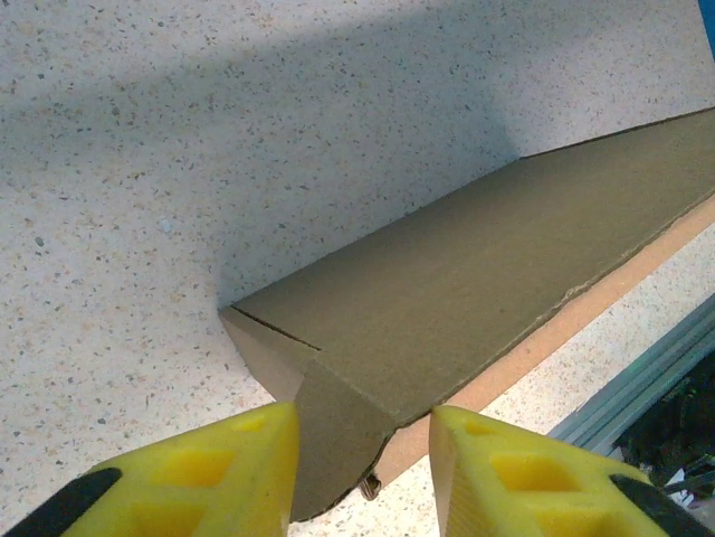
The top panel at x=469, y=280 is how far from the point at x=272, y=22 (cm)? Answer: roughly 24.5 cm
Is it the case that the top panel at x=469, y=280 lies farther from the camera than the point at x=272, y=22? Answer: no
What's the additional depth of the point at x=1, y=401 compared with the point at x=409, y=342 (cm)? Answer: Roughly 10.2 cm.
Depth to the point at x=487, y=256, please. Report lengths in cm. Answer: Close to 16.5 cm.
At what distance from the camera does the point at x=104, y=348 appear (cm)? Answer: 24.6 cm.
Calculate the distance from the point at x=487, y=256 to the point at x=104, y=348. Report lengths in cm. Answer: About 21.6 cm.
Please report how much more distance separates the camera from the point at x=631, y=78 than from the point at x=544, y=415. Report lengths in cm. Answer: By about 7.2 cm.
